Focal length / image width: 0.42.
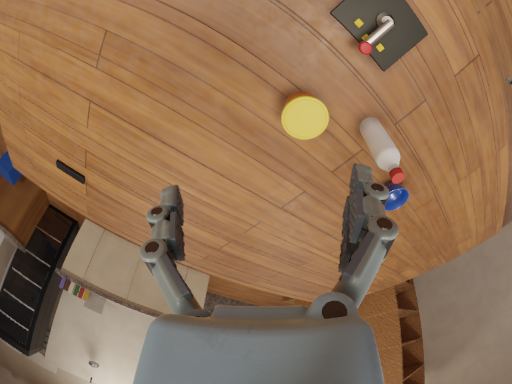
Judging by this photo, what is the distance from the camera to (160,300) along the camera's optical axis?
9.111ft

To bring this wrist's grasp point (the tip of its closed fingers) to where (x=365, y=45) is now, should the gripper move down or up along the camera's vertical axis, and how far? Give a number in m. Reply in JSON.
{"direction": "up", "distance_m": 0.279}

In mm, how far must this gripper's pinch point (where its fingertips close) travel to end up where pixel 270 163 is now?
489

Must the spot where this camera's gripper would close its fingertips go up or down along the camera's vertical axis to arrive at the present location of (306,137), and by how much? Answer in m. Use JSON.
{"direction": "up", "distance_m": 0.125}

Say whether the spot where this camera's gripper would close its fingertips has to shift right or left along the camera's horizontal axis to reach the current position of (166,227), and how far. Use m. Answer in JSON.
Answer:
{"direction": "left", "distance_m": 0.053}

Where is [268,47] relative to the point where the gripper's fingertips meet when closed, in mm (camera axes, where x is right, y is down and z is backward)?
(21, -308, -236)

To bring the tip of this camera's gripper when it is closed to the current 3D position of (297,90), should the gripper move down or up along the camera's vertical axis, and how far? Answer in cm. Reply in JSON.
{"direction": "up", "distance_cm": 23.6}

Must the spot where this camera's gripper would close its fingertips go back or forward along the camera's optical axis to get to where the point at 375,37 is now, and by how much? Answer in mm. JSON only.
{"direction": "forward", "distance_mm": 143}

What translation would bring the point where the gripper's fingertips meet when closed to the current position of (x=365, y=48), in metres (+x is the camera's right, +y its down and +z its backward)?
(0.204, -0.275, -0.160)

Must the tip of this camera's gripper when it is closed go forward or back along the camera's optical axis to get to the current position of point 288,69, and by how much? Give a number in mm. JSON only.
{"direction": "forward", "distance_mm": 270}

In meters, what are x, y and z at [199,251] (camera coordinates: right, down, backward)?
(-0.315, 0.332, -1.131)

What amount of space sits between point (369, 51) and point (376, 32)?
46mm

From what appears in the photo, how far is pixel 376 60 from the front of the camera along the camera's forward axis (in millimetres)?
353

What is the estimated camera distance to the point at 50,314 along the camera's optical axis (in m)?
2.080

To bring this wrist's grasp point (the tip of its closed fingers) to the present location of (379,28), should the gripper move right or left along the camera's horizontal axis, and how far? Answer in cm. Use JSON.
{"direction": "right", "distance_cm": 23.2}

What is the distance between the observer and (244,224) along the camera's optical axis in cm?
87.9

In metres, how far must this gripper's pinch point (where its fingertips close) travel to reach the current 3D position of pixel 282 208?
0.641

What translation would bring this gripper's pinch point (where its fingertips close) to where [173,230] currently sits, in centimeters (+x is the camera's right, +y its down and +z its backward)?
(-4.9, 1.9, 4.1)

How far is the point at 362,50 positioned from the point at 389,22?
0.090 meters

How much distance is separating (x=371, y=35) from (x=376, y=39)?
12 mm
